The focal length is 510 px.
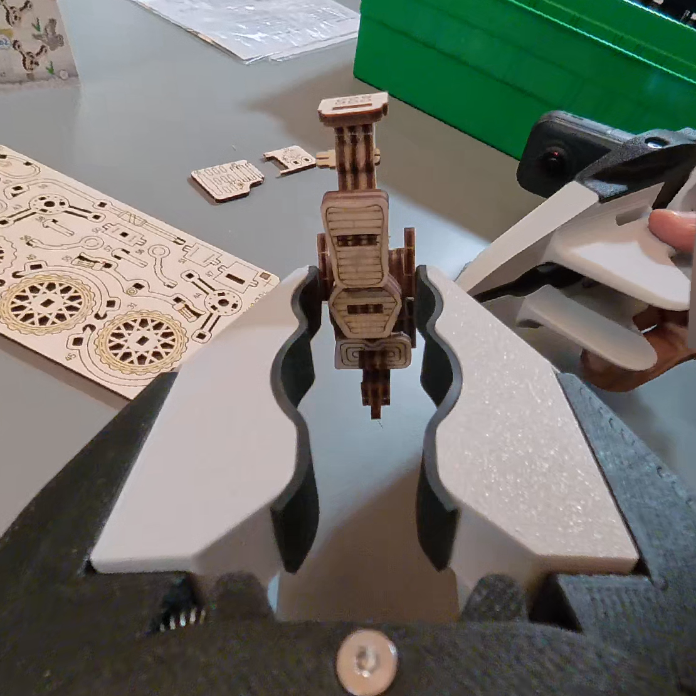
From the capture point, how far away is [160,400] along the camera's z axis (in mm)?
90

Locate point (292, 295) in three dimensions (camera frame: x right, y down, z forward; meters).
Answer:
(-0.012, -0.012, 0.117)

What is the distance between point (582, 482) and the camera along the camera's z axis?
7.3cm

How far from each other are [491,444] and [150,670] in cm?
5.2

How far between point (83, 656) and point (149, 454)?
0.028 m

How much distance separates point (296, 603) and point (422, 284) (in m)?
0.109

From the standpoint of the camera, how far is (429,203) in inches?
12.94

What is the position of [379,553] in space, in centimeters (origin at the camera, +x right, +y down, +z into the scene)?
(1.2, 7.0, 17.8)

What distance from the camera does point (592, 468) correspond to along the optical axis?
7.4 centimetres

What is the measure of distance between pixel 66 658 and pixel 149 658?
0.011 m

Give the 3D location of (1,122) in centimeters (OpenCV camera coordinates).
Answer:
(-18.7, -12.4, 28.1)

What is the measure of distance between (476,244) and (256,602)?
28.4cm

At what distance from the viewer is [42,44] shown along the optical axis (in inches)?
11.89

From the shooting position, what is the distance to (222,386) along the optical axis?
9.2 cm

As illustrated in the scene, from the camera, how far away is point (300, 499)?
0.075 metres

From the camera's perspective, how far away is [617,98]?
0.334 meters

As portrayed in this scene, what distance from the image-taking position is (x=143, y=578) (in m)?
0.065
